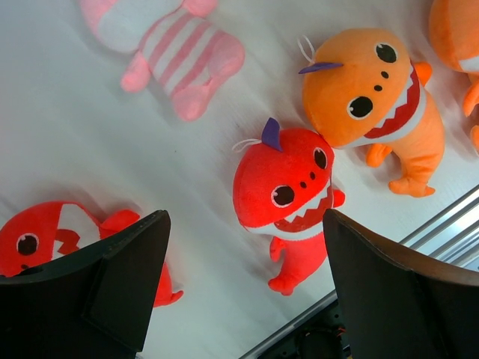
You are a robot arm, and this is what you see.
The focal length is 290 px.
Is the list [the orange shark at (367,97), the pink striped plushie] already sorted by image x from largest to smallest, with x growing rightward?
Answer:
yes
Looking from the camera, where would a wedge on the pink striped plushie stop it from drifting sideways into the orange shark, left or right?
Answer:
right
